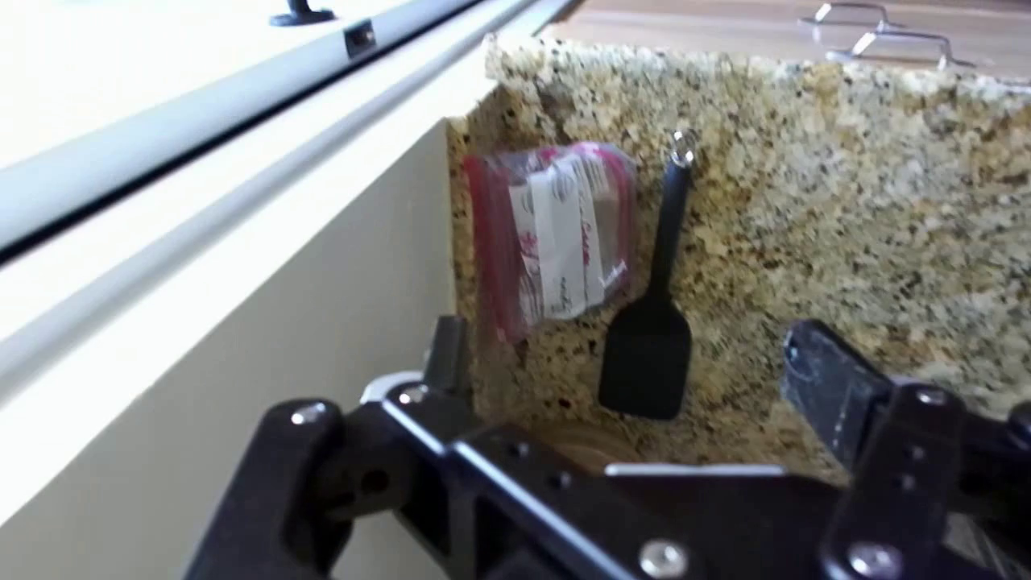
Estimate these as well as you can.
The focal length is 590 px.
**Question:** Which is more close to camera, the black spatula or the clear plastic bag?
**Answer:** clear plastic bag

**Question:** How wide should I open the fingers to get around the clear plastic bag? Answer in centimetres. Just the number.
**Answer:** 15.9

